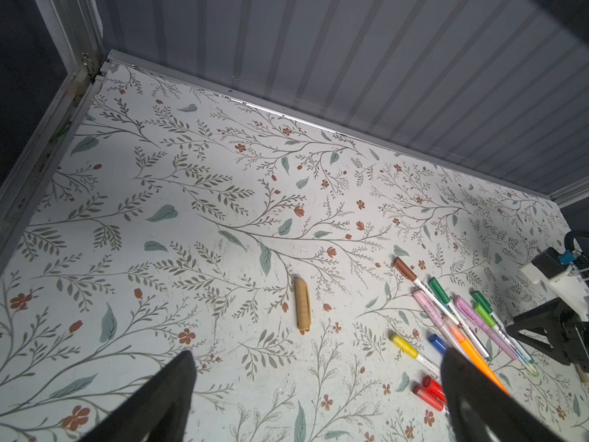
From the lens, the lone tan cap at (302, 304) is about 30.5 cm away.
Of the pair the point at (532, 395) and the point at (433, 382), the one farther out is the point at (532, 395).
Comparing the point at (538, 164) with the point at (87, 192), the nearer to the camera is the point at (87, 192).
Between the point at (205, 426) and the point at (531, 381), the one more in the foreground is the point at (205, 426).
The distance from the camera to the point at (301, 123) is 45.5 cm.
The vector from the lone tan cap at (302, 304) to the point at (433, 382) has a length of 20.1 cm.
